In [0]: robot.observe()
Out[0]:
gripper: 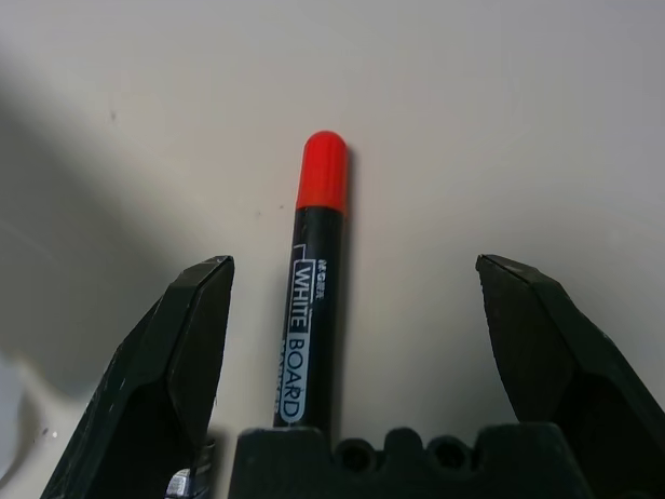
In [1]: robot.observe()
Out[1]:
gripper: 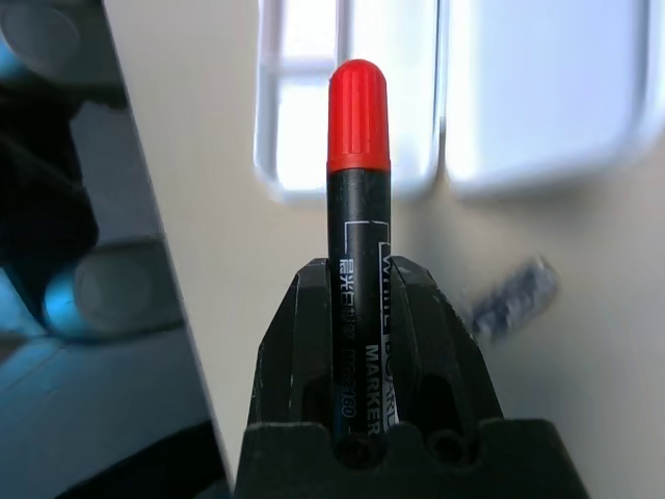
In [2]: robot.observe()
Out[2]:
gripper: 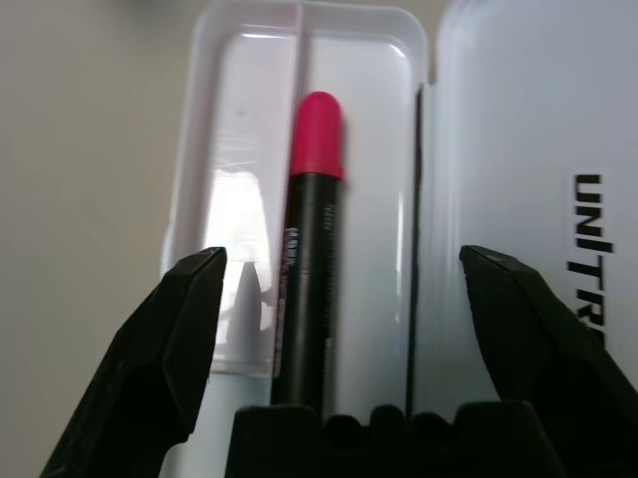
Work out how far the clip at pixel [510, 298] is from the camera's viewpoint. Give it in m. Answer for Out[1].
0.189
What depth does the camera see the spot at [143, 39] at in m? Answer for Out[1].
0.223
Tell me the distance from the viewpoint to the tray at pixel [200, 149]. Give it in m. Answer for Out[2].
0.151
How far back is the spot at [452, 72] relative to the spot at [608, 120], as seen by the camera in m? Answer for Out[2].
0.046
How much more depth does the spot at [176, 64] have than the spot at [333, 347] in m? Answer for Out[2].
0.021
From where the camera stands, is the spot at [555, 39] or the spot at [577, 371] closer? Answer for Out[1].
spot at [555, 39]
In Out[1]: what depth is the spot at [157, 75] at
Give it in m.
0.222
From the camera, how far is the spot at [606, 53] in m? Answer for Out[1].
0.122
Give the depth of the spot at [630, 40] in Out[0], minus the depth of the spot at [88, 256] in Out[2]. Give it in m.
0.027
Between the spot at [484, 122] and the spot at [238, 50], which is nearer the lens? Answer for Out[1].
spot at [484, 122]
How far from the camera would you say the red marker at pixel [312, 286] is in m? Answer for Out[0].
0.144
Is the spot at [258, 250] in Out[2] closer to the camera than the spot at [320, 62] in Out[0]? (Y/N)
Y.
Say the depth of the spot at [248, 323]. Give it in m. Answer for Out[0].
0.152
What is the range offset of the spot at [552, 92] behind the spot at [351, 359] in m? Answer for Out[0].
0.023
